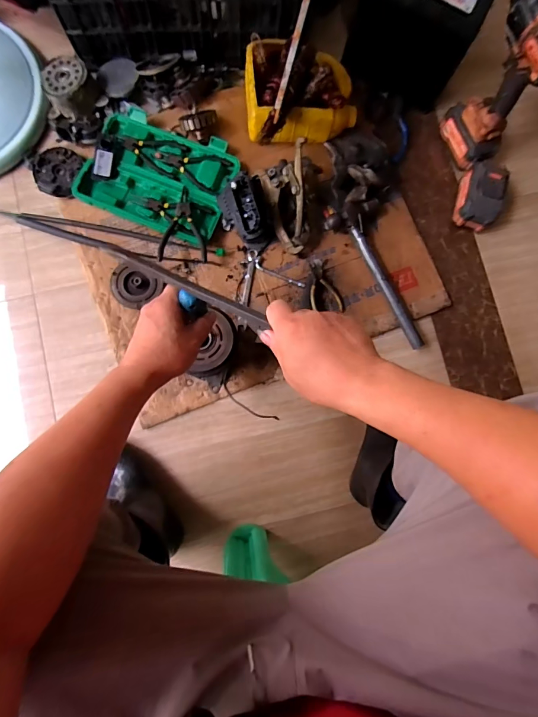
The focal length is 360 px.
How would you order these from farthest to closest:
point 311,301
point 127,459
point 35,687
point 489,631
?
point 311,301
point 127,459
point 489,631
point 35,687

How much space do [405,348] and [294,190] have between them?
39.6 cm

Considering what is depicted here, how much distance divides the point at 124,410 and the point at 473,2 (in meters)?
0.91

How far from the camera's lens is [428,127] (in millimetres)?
849

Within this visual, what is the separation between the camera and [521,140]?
2.983 ft

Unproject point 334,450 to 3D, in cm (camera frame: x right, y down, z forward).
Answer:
(13.5, 18.9, 75.1)

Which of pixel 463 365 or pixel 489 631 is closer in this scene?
pixel 489 631

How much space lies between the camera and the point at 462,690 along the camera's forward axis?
30.2 cm

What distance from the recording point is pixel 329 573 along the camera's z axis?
38.4 centimetres

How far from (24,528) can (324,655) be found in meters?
0.27

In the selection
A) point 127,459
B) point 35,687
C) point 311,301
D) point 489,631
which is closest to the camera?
point 35,687

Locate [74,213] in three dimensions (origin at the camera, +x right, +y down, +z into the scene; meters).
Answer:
(-0.420, -0.314, 0.785)

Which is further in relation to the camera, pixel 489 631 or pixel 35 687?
pixel 489 631

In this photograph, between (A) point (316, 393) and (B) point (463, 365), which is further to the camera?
(B) point (463, 365)

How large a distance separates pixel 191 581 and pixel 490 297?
813mm

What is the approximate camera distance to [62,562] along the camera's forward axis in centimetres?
26.3

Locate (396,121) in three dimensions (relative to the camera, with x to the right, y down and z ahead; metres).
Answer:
(0.295, -0.551, 0.843)

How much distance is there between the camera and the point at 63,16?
2.371ft

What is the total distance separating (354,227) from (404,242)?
121 millimetres

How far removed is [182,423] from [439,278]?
0.63m

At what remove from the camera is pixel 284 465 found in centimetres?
74.2

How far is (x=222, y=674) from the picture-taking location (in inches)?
12.73

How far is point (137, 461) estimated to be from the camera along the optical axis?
68.2 cm
